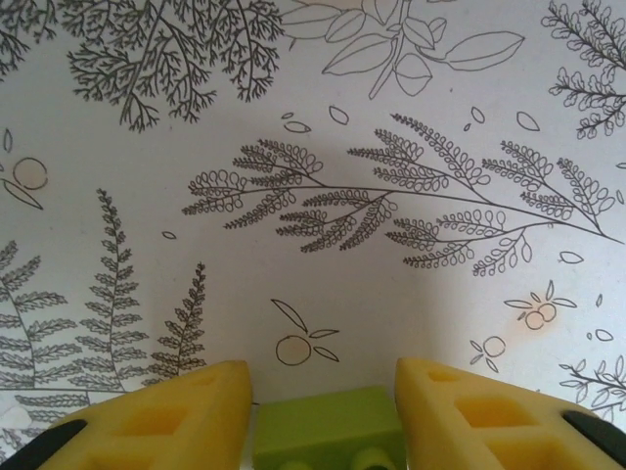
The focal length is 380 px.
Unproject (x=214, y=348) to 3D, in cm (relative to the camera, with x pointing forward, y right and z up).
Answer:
(9.2, -2.5, -2.7)

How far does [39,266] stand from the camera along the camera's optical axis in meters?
0.088

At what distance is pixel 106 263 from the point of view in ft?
0.291

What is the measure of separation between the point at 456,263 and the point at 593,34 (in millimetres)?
67

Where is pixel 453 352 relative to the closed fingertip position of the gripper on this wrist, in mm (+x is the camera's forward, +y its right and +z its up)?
(4, 34, 4)

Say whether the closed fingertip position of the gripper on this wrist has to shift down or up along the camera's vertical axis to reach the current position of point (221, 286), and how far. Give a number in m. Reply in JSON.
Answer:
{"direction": "up", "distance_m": 0.022}

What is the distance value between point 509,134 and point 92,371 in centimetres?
11.7

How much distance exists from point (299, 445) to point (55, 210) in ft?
0.250

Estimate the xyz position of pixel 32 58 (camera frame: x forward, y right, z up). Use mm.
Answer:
(84, -63, 40)

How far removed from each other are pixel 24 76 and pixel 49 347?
62 millimetres

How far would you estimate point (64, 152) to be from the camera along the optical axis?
8.6 cm

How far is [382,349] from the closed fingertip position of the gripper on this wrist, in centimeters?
1.6

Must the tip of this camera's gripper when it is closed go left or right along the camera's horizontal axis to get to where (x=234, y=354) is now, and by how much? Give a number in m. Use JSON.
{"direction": "left", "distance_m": 0.022}

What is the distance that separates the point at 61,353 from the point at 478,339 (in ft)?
0.338

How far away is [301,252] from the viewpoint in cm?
9.3

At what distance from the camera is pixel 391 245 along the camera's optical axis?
3.71 inches

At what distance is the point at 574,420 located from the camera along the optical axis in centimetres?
6.2

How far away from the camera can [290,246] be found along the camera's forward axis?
0.092 metres

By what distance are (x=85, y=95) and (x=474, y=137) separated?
92mm

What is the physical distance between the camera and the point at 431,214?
0.094 m

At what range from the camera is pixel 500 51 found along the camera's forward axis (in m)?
0.093

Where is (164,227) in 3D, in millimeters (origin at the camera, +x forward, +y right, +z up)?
(89, -36, 2)
